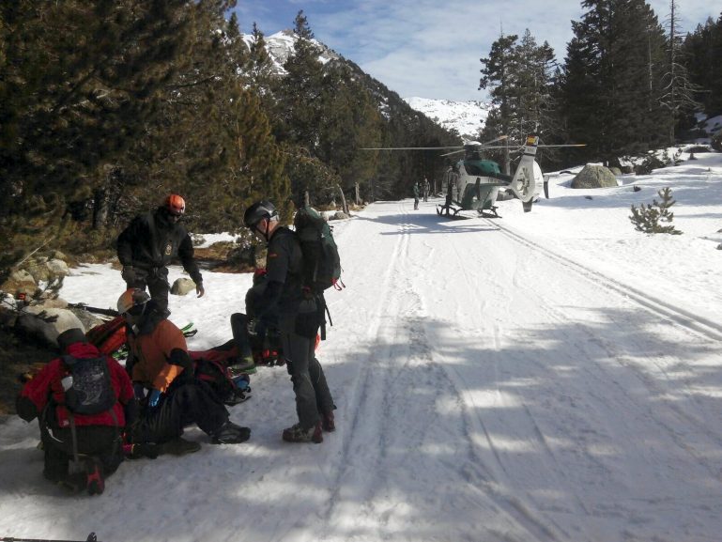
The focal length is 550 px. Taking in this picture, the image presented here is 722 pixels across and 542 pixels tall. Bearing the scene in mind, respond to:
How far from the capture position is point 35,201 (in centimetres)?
516

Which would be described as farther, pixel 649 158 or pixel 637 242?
pixel 649 158

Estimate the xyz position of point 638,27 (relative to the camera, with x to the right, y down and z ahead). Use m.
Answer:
(21.26, -18.61, 42.08)

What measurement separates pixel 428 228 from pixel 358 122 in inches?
594

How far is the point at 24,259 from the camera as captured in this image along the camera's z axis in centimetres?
540

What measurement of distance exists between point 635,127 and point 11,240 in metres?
45.1

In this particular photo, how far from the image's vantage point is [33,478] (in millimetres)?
3990

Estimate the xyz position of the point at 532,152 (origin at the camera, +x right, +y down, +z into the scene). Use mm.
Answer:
(6392, -4402, 20460)

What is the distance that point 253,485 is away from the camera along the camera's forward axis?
3.90 meters

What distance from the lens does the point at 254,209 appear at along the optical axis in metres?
4.39

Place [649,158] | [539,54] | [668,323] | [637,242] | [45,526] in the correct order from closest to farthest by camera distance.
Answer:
[45,526]
[668,323]
[637,242]
[649,158]
[539,54]

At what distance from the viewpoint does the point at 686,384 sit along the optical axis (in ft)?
17.4

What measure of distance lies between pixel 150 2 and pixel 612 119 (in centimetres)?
4241

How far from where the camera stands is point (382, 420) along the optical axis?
16.0 feet

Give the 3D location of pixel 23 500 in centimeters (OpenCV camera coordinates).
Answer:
(-228, 155, 371)

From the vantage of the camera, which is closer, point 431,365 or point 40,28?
point 40,28

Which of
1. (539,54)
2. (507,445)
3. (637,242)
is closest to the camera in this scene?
(507,445)

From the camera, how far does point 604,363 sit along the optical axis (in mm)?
6018

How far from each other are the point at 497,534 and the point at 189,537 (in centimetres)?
185

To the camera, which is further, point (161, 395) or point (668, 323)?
point (668, 323)

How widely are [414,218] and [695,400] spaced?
800 inches

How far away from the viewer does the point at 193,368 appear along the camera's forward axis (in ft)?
14.7

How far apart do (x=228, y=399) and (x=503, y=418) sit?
2600mm
